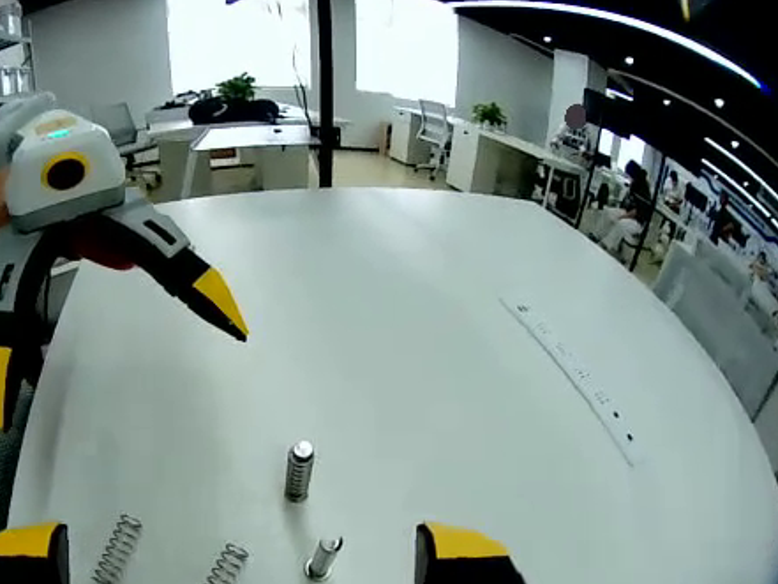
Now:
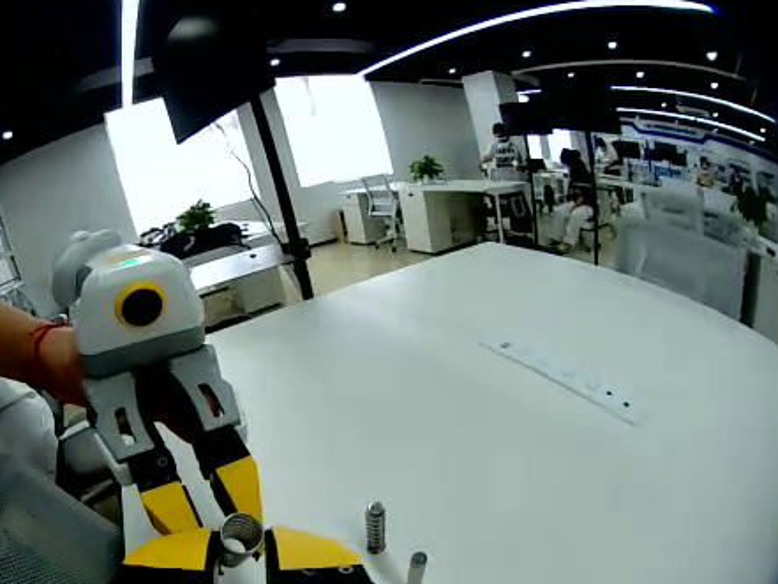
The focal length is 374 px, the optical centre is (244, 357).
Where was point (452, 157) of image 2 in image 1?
[520, 118]
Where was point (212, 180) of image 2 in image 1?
[263, 58]
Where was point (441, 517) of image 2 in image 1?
[387, 485]
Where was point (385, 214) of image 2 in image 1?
[434, 142]
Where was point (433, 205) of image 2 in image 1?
[484, 150]
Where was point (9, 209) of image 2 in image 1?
[43, 51]
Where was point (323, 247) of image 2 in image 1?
[361, 153]
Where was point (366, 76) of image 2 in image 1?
[455, 9]
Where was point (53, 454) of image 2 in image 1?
hidden
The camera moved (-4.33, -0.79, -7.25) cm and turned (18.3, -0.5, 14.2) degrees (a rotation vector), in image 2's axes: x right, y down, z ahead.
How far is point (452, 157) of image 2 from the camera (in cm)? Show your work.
In image 1: (520, 118)
Lens distortion: too large to triangulate
Depth by eye ≈ 479.3 cm
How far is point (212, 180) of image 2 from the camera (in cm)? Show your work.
In image 1: (263, 58)
Lens distortion: too large to triangulate
Depth by eye ≈ 422.9 cm
